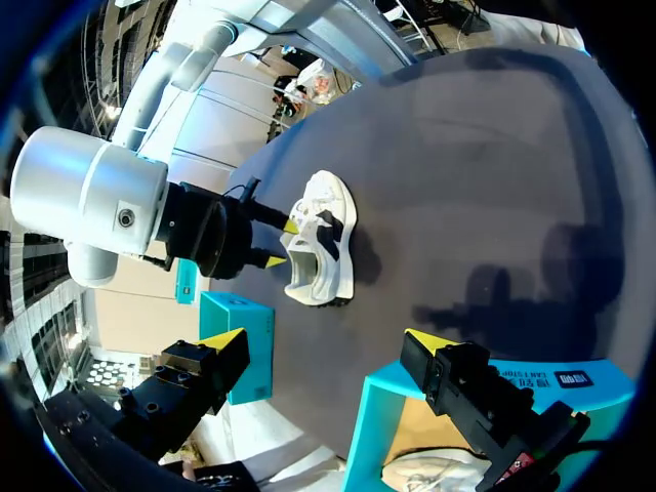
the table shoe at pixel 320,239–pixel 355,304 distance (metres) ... 0.143
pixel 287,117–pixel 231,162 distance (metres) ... 0.948
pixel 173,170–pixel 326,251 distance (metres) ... 2.225
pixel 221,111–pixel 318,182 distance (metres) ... 2.472
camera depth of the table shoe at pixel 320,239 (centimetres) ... 38.3
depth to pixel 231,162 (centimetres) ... 215.2
